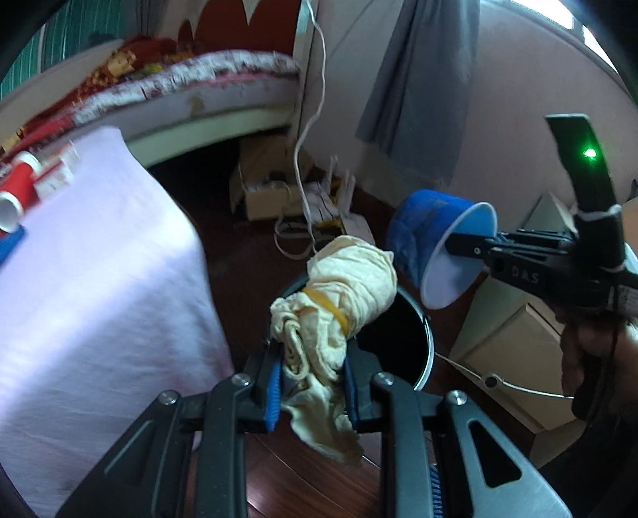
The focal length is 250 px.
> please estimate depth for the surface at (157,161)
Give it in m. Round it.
About 0.57 m.
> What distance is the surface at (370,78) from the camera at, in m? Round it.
About 0.61 m.
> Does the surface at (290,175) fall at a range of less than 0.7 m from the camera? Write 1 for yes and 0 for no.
0
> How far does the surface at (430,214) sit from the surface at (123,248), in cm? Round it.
About 20 cm.
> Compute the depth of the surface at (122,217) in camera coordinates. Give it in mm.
About 131 mm.
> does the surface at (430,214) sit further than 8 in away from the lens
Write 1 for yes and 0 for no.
0
